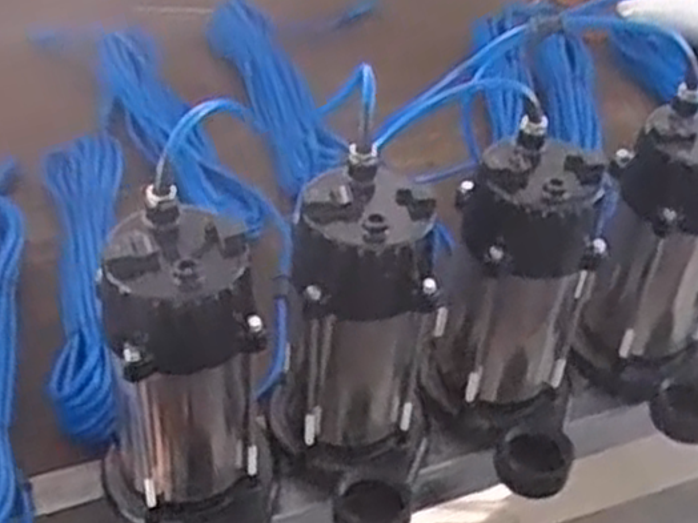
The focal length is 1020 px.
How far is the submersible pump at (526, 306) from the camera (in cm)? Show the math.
Opposite edges: (546, 117), (495, 468)
Physical span ≈ 25.9 cm
Span in the image = √((546 - 495)² + (468 - 117)²) = 355 px
Distance = focal length × physical span / span in the image = 1020 × 25.9 / 355 = 74.4 cm
